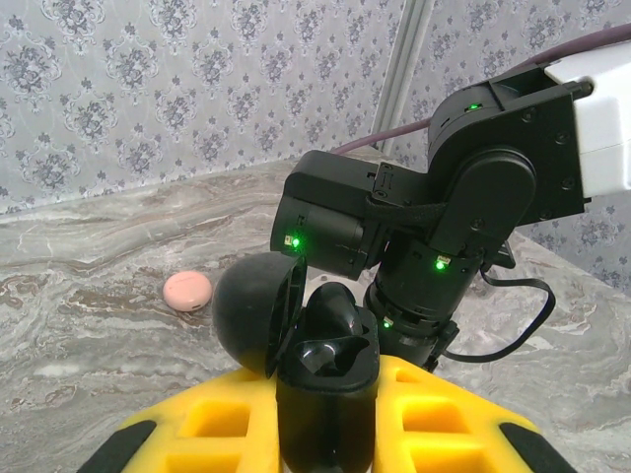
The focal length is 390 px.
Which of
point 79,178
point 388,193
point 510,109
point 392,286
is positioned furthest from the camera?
point 79,178

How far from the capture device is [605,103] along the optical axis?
14.3 centimetres

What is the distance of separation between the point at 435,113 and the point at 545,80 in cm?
5.1

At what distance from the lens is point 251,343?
6.5 cm

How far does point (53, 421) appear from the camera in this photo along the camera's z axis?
0.977 ft

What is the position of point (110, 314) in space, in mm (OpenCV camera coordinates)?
(-204, 78, 386)

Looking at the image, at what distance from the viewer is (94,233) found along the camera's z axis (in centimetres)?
47.6

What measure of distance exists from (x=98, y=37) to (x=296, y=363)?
1.750 ft

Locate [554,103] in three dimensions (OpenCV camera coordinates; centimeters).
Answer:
(9.1, -5.0, 14.5)

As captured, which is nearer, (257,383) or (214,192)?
(257,383)

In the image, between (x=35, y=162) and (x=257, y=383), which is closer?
(x=257, y=383)

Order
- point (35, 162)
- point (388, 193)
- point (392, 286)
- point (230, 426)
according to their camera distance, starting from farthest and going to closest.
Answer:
point (35, 162) → point (392, 286) → point (388, 193) → point (230, 426)

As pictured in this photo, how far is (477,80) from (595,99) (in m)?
0.661

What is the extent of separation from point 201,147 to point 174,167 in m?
0.055

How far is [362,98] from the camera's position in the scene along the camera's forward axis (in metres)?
0.820

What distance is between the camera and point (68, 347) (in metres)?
0.349

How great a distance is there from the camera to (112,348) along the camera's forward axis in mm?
357

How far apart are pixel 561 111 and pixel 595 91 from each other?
1.3cm

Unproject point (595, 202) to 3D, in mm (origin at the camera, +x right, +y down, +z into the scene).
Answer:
(463, -56, 629)

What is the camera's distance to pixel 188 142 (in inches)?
23.91

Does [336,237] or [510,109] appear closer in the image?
[510,109]

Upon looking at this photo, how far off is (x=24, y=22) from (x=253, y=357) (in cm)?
52.1

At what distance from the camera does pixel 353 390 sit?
0.064m
